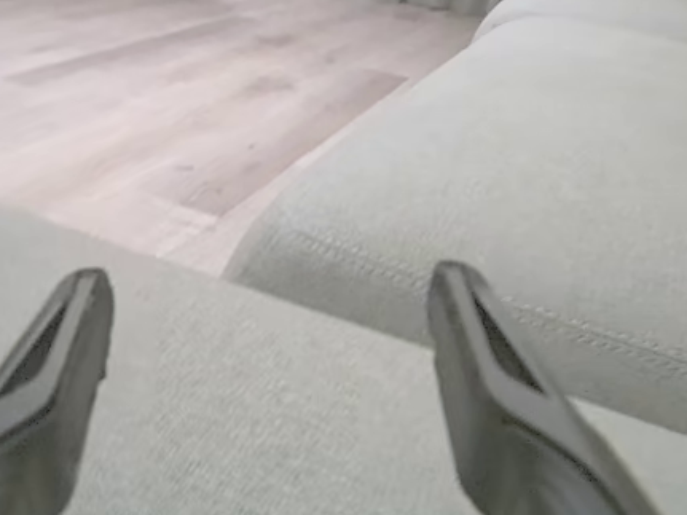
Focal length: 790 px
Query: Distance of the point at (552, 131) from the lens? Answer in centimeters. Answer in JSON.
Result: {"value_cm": 69.0}
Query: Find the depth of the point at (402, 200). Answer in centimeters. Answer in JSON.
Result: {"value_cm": 54.0}
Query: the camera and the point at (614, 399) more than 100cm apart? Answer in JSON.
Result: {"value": false}
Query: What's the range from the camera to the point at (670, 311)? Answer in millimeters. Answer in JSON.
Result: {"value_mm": 478}
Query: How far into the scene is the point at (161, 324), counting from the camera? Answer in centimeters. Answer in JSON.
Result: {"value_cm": 30.3}
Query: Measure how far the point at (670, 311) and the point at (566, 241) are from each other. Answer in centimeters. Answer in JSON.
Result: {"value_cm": 7.4}
